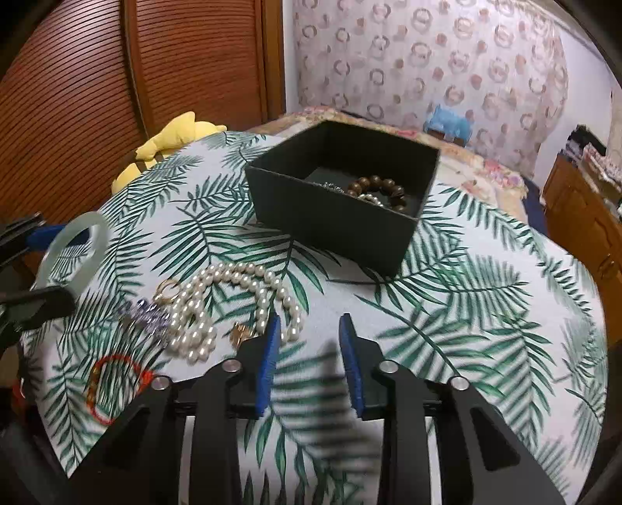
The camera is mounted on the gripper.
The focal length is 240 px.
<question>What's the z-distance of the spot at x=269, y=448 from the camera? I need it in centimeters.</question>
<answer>Estimated at 9.8 cm.</answer>
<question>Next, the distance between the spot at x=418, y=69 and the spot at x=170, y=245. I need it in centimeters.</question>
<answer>Somewhere around 203.6 cm.</answer>
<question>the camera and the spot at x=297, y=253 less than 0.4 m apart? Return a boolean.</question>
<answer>true</answer>
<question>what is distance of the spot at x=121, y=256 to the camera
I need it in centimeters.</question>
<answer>Close to 18.9 cm.</answer>
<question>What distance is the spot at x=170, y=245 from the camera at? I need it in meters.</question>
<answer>It's about 0.194 m away.</answer>
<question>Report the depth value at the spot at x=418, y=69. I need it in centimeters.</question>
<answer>I'd estimate 124.4 cm.</answer>
